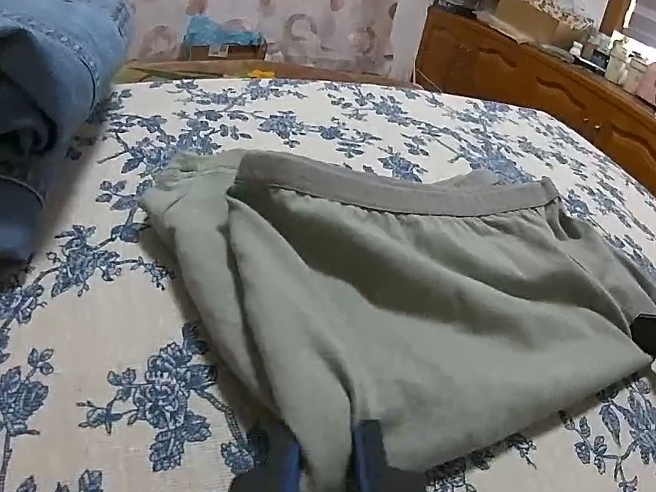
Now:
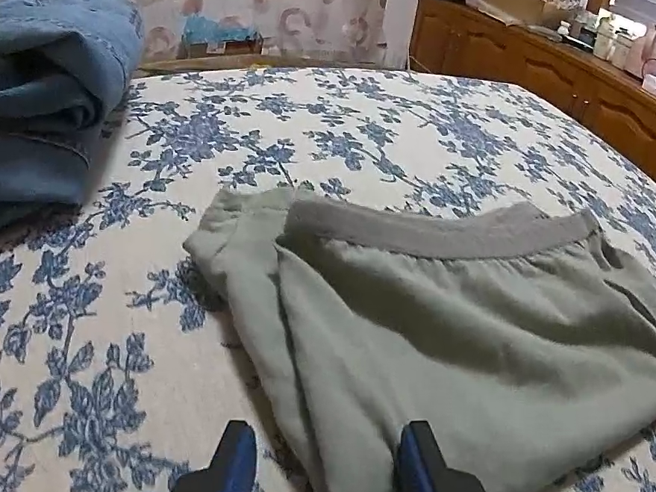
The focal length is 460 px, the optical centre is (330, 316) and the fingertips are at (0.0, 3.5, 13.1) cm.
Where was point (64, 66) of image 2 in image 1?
[9, 73]
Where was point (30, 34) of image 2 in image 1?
out of view
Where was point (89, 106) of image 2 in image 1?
[41, 127]
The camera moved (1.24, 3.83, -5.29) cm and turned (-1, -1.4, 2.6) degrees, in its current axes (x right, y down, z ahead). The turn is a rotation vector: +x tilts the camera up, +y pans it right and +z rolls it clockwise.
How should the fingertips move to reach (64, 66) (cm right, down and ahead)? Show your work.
Same point in image 1: (9, 73)
Lens distortion: too large to triangulate
Depth ≈ 17.5 cm
Right of the camera ≈ -13.2 cm
Down from the camera ≈ -12.5 cm
Offset = (right, down, depth) − fingertips = (-13.2, -12.5, 17.5) − (0.0, 3.5, 13.1) = (-13.2, -16.0, 4.4) cm
Would the fingertips close on that exact spot? no
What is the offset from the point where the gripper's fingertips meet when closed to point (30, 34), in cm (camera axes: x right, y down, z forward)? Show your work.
Same point in image 1: out of view, so can't triangulate
Depth ≈ 15.3 cm
Right of the camera ≈ -14.4 cm
Down from the camera ≈ -13.5 cm
Offset = (right, down, depth) − fingertips = (-14.4, -13.5, 15.3) − (0.0, 3.5, 13.1) = (-14.4, -17.0, 2.2) cm
Would the fingertips close on that exact spot? no
